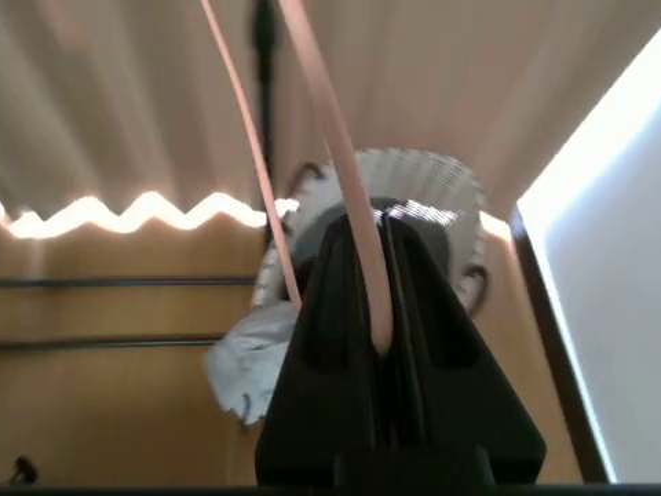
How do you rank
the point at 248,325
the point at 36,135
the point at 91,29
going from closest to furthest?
the point at 248,325, the point at 91,29, the point at 36,135

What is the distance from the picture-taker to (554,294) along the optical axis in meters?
1.12

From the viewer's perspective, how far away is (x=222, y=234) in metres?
1.15

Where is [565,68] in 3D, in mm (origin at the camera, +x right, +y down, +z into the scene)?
(472, -362, 898)

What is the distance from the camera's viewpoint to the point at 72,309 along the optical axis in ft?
3.37

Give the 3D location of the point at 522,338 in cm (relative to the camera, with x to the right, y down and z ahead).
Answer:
(48.7, 22.9, 113.9)

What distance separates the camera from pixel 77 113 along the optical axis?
0.86 m

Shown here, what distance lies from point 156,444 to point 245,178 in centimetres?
63.0

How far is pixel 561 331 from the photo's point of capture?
1.07 metres

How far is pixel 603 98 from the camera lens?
0.91m

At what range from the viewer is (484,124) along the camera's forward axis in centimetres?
105.9

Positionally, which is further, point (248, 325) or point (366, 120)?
point (366, 120)

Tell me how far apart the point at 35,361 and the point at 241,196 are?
0.59m

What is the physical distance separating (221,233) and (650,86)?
3.154ft

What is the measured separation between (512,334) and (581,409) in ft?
0.75

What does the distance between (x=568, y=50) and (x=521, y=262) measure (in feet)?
1.86

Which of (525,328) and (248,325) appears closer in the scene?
(248,325)

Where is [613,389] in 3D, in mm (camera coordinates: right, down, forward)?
(571, 285, 899)

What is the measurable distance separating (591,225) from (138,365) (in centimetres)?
103.7

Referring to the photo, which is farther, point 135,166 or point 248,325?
point 135,166

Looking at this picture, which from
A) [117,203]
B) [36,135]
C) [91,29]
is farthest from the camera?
[117,203]

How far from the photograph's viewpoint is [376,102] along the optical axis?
3.287 ft

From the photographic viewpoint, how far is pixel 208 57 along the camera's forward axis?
832mm
